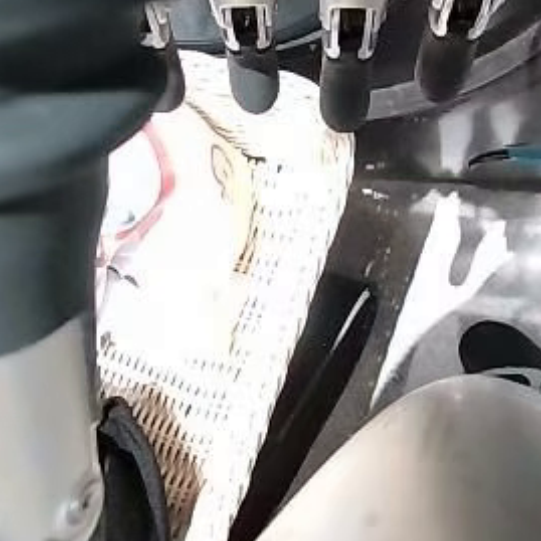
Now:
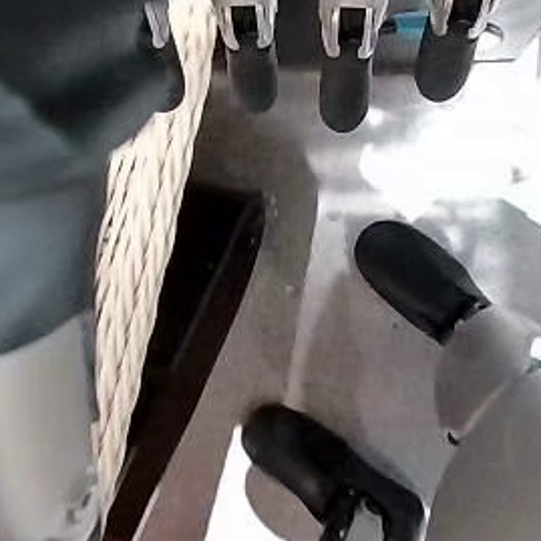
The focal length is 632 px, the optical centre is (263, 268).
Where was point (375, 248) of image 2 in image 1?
[480, 348]
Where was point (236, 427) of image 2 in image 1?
hidden
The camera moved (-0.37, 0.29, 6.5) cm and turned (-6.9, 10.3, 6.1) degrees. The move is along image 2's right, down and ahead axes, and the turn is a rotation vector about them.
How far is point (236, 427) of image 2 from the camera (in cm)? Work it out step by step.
In image 1: hidden, so can't triangulate
Estimated depth ≈ 66.8 cm
